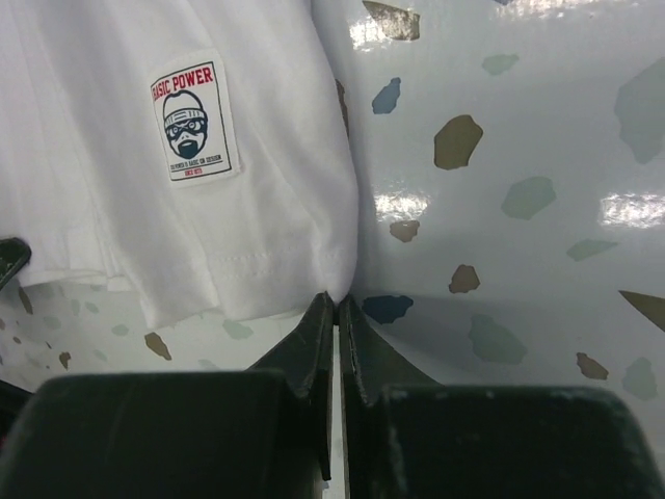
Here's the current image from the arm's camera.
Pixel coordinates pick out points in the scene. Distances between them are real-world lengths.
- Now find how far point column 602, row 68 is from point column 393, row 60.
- 5.2 centimetres.
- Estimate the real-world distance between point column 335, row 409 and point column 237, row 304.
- 6.8 centimetres.
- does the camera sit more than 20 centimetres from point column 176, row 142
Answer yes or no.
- No.
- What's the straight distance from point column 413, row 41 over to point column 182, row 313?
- 13.7 centimetres.
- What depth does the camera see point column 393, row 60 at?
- 11.5 centimetres.
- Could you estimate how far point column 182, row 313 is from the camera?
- 17.5 centimetres.
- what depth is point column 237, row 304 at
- 15.5 centimetres.
